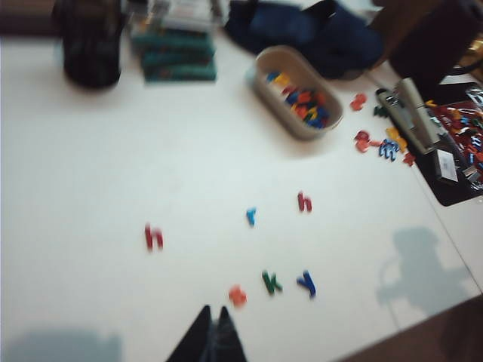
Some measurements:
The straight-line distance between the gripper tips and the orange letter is 38.5cm.
